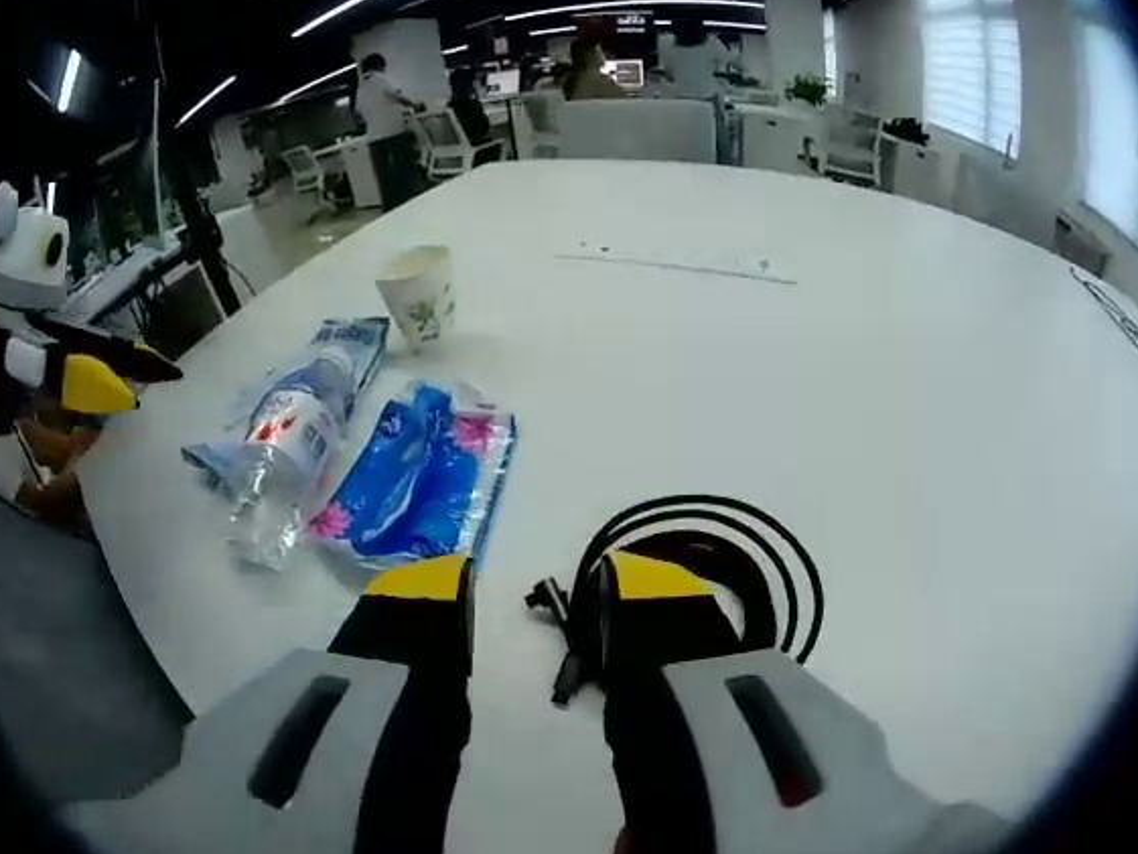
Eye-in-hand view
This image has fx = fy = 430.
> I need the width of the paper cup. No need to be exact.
60 millimetres
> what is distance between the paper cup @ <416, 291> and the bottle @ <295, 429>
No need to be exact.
151 millimetres
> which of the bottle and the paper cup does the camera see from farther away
the paper cup
